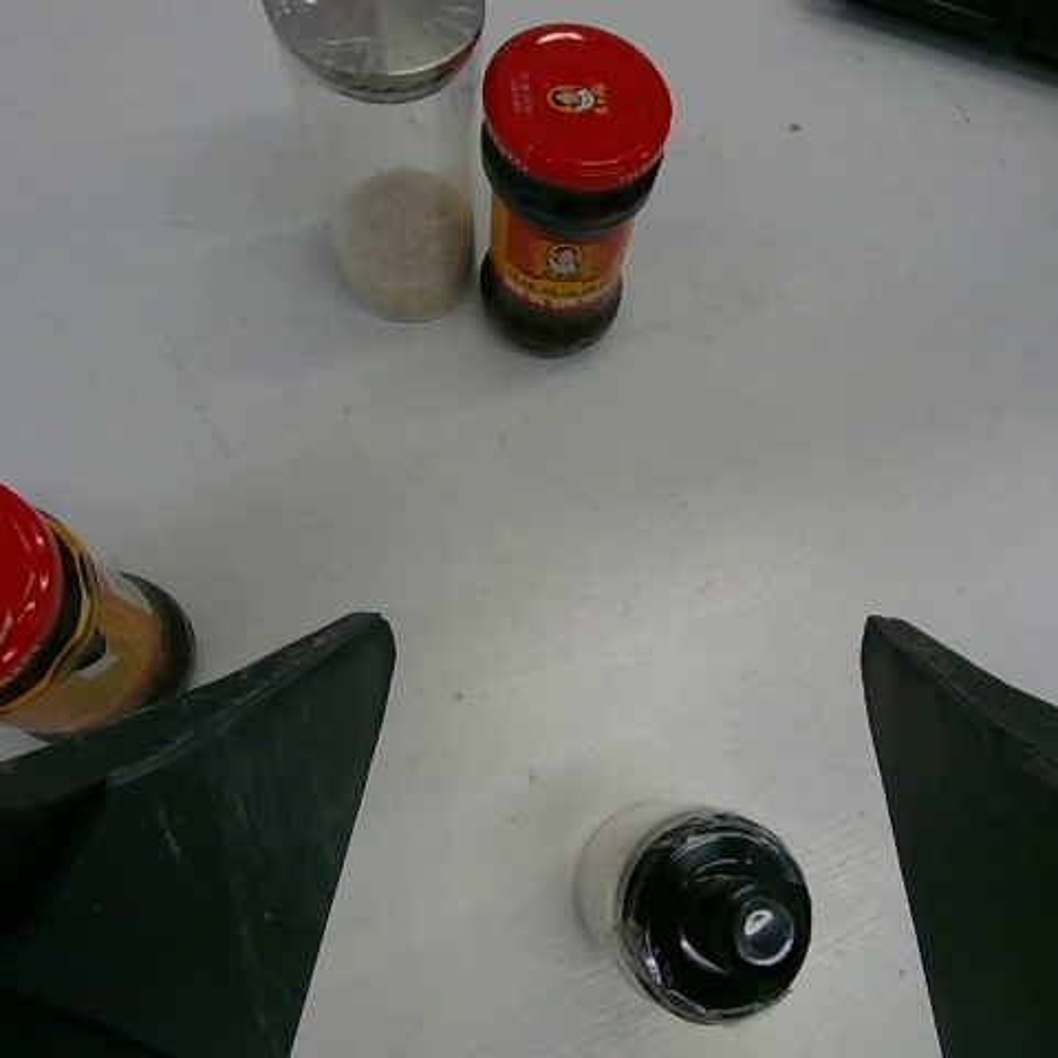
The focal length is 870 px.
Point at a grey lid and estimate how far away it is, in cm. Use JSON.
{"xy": [378, 49], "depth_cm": 26.8}
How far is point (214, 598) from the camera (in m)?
0.35
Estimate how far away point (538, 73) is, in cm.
29.7
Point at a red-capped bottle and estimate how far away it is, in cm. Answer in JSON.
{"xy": [574, 100], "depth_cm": 29.7}
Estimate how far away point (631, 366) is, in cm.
42.2
